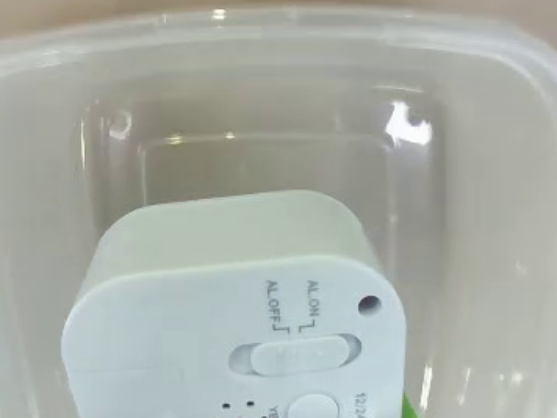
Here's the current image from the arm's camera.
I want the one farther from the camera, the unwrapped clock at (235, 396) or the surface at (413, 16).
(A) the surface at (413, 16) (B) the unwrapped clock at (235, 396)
(A) the surface at (413, 16)
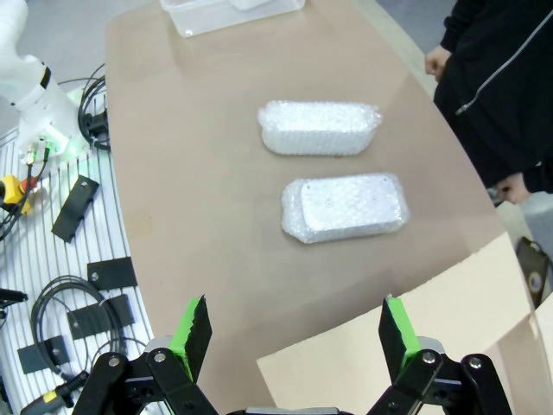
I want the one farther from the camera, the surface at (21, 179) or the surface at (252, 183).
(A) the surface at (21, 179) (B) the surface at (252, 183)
(A) the surface at (21, 179)
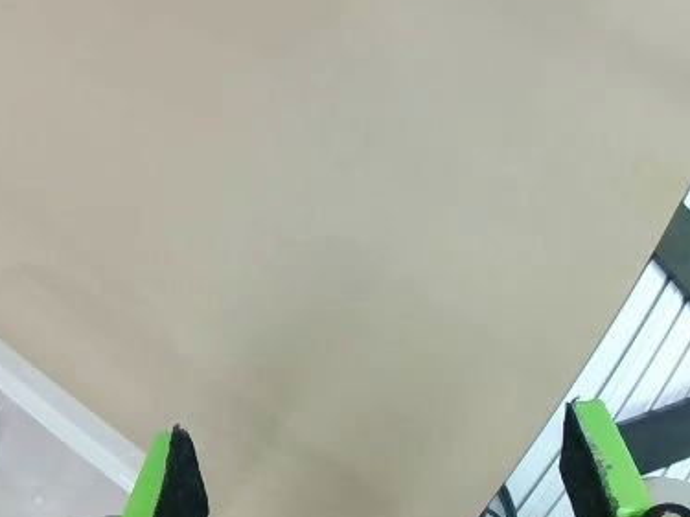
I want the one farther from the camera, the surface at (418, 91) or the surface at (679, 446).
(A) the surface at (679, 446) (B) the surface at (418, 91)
(A) the surface at (679, 446)
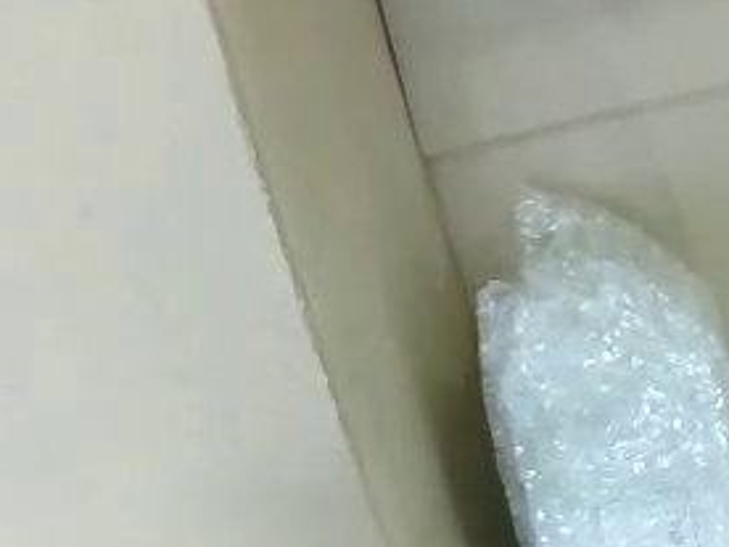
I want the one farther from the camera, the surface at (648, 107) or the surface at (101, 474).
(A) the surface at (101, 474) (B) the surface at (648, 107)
(B) the surface at (648, 107)
